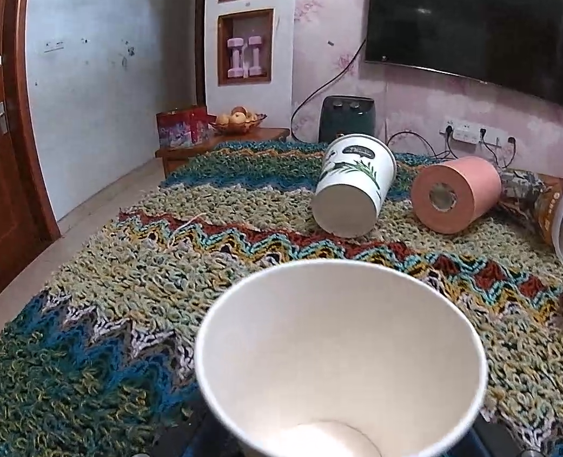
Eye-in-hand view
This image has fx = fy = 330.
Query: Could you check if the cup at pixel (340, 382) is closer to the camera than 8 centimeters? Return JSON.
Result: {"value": false}
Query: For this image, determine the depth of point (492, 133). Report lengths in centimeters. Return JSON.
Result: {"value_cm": 134.4}
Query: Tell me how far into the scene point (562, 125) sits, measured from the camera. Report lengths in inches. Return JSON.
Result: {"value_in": 45.8}
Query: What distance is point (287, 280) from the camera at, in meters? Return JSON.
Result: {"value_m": 0.101}
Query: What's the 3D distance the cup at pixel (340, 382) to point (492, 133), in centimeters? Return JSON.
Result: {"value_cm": 166.4}
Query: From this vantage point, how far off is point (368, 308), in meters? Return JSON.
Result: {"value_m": 0.103}
